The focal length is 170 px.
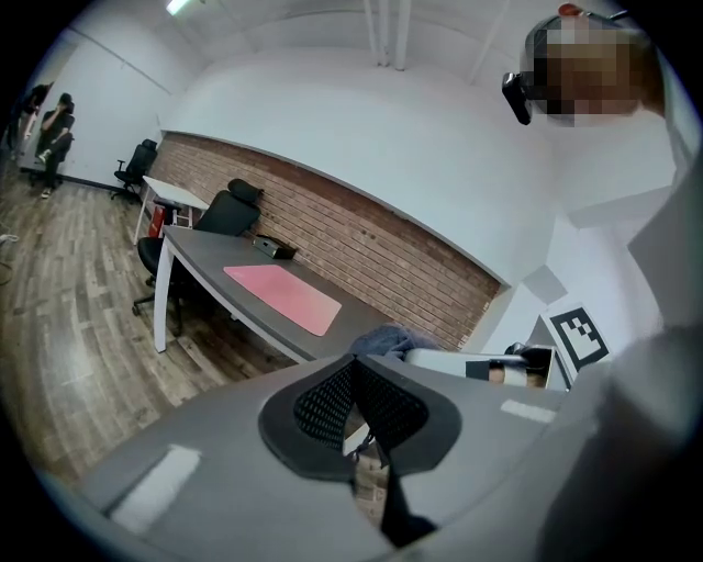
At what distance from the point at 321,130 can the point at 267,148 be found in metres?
0.477

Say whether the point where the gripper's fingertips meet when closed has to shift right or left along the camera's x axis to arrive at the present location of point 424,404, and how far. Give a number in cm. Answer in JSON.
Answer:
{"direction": "right", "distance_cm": 2.0}

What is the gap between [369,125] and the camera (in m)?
0.974

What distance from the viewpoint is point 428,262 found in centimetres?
113.8

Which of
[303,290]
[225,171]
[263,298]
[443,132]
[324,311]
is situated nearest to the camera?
[263,298]

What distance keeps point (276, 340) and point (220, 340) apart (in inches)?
40.92

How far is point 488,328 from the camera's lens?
993mm

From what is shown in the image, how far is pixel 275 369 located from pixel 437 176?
71.66 inches

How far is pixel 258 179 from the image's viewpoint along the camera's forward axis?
1.252 meters

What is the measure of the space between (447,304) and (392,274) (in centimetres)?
48.1

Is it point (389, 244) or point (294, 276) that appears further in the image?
point (389, 244)

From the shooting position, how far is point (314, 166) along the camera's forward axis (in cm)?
104.6

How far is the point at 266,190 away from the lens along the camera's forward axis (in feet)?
4.088

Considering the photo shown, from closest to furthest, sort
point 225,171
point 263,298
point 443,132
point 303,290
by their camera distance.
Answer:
point 263,298 < point 303,290 < point 443,132 < point 225,171

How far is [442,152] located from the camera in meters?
0.929

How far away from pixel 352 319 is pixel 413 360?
66.3 centimetres

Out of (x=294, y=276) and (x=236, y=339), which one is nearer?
(x=294, y=276)

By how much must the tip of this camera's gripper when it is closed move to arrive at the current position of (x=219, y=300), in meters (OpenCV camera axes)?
(-0.437, 0.021, 0.331)

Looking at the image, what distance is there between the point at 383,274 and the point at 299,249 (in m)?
0.669

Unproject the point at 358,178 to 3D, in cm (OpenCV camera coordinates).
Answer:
(3.3, -66.3, 101.7)

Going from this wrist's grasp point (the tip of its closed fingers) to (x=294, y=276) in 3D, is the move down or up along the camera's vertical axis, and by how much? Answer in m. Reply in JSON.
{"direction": "up", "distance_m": 0.058}

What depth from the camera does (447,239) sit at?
3.284 feet

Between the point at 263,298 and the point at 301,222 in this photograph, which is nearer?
the point at 263,298

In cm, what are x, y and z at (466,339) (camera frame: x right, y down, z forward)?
(90.5, 50.8, 114.0)

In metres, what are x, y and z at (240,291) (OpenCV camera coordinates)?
(-0.368, 0.047, 0.474)

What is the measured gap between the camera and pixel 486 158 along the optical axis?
88.1cm

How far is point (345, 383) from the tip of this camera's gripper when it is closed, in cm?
2.7
